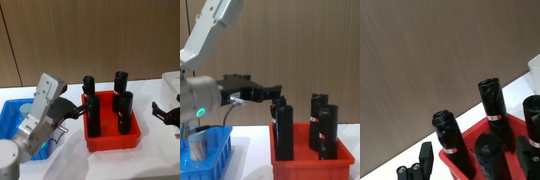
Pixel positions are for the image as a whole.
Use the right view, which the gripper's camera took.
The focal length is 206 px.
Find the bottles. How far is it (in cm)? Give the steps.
Location: (492, 162)
Endpoints: (480, 165), (505, 158)
Span in pixels = sqrt((505 - 480)^2 + (165 - 158)^2) = 26 px
Real span: about 3.7 cm
Depth = focal length * real span / span in pixels = 206 * 3.7 / 26 = 29.3 cm
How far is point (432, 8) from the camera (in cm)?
51.6
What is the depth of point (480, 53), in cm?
62.8
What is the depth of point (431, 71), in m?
0.55
